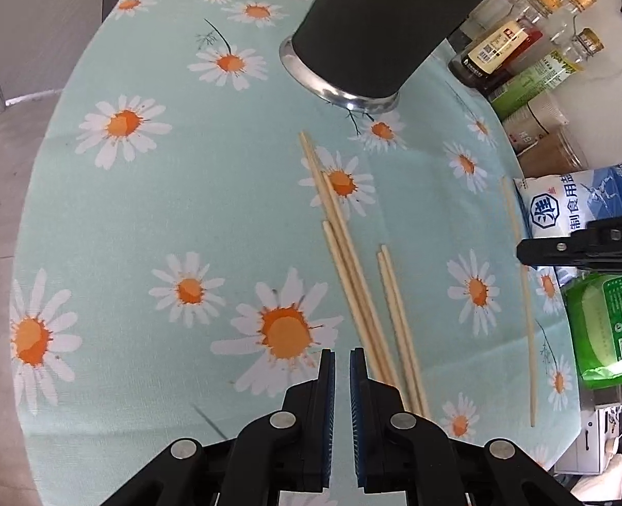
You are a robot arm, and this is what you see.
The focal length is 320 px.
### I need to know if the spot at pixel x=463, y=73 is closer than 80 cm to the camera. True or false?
True

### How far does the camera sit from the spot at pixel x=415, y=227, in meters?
Somewhere near 0.218 m.

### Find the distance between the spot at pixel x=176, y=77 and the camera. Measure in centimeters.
Close to 18.9 cm.

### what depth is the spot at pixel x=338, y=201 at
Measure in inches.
7.8 in, roughly.

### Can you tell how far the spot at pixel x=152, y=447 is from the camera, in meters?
0.112 m from the camera.

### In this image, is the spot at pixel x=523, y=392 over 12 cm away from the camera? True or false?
True

